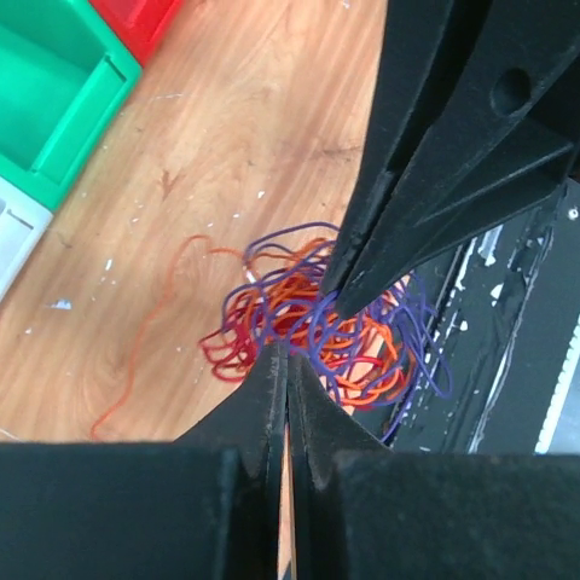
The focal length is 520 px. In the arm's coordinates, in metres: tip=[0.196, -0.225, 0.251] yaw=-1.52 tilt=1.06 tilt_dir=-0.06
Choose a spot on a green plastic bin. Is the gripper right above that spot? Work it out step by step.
Green plastic bin: at (7, 73)
Where the gripper would land: (226, 377)
Offset right in the image ≈ -0.168 m
Offset up in the image ≈ 0.215 m
Image right, in the arm's axes = (cos(yaw), sin(yaw)) = (cos(-1.52), sin(-1.52)) = (0.051, -0.999)
Image up, in the arm's axes = (-sin(yaw), cos(yaw)) = (0.999, 0.051)
Move = offset right × image right + offset up × image up = -0.168 × (0.051, -0.999) + 0.215 × (0.999, 0.051) = (0.206, 0.179) m
Goal = tip + move = (0.196, -0.225) + (0.206, 0.179) = (0.402, -0.046) m
Length of the move = √(0.206² + 0.179²) = 0.273 m
Lined up (within 0.02 m)? 0.273 ≥ 0.02, so no
